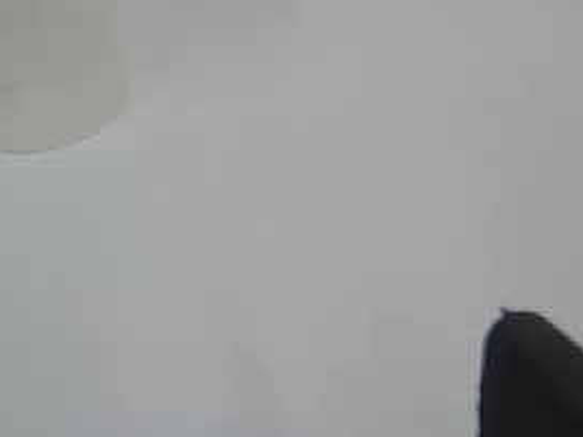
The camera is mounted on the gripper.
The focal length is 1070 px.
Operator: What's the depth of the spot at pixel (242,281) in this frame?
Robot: 10.9 inches
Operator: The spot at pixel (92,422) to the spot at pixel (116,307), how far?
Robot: 1.3 inches
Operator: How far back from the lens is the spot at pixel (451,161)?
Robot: 11.9 inches
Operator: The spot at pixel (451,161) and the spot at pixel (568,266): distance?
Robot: 1.8 inches
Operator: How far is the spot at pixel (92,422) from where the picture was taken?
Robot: 9.8 inches
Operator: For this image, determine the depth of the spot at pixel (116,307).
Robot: 10.7 inches
